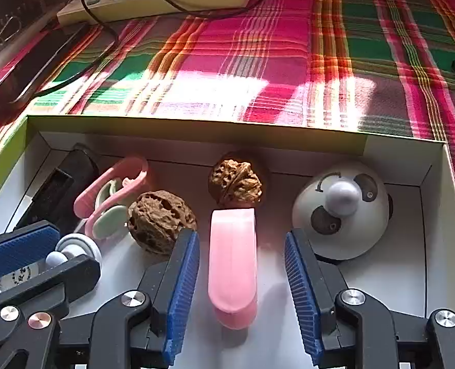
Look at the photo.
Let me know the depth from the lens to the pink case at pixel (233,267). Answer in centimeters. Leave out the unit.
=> 11.5
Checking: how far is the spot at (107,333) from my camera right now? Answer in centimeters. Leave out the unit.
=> 6.7
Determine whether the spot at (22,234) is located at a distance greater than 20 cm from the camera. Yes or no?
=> No
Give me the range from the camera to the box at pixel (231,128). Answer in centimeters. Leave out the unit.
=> 14.3
